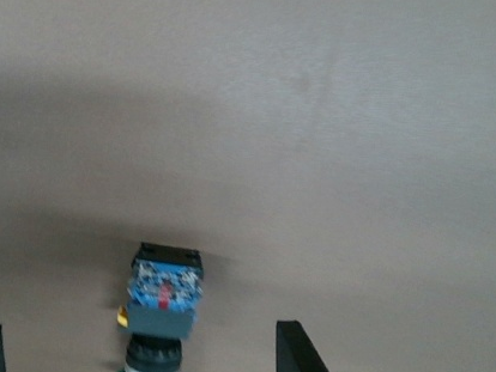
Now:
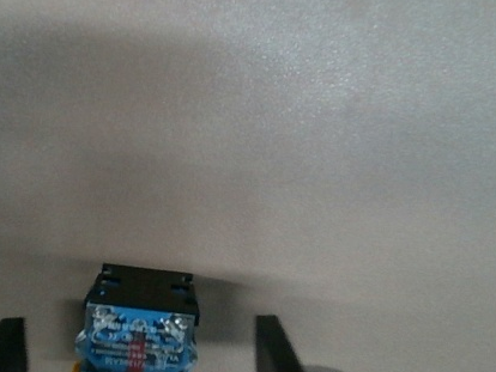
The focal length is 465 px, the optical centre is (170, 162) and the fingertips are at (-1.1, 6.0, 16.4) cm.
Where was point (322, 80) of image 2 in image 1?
[282, 129]
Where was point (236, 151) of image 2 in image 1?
[222, 170]
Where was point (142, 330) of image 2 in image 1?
[168, 277]
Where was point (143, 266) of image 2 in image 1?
[166, 243]
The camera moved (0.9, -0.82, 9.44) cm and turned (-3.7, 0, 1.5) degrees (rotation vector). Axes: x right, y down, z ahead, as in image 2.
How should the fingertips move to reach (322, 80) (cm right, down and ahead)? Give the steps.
In image 1: (282, 129)
Lens distortion: small
Without the rotation = (282, 129) rotated by (3.7, 0, -1.5) degrees = (281, 96)
Disparity in x = 281 - 322 = -41 px
Pixels from centre = 281 - 170 = 111 px
Depth = (focal length · move right - pixels from centre · move ahead) / disparity = (465 · 0.9 - 111 · 9.44) / (-41) = (418.5 - 1047.84) / (-41) = -629.34 / (-41) = 15.3 cm
Right of the camera = (x - centre x) · depth / focal length = (322 - 170) · 15.3 / 465 = 5.0 cm
Down from the camera = (y - centre y) · depth / focal length = (80 - 162) · 15.3 / 465 = -2.7 cm
From the fingertips = (right, down, depth) - fingertips = (5.0, -2.7, 15.3) - (-1.1, 6.0, 16.4) = (6.1, -8.7, -1.1) cm
Between the fingers? no
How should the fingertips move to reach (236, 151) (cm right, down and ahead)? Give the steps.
In image 1: (222, 170)
Lens distortion: small, but the point shifts too little to triangulate reliably
Estimated depth ≈ 15.3 cm
Right of the camera = (x - centre x) · depth / focal length = (236 - 170) · 15.3 / 465 = 2.2 cm
Down from the camera = (y - centre y) · depth / focal length = (151 - 162) · 15.3 / 465 = -0.4 cm
From the fingertips = (right, down, depth) - fingertips = (2.2, -0.4, 15.3) - (-1.1, 6.0, 16.4) = (3.3, -6.4, -1.1) cm
Between the fingers? no
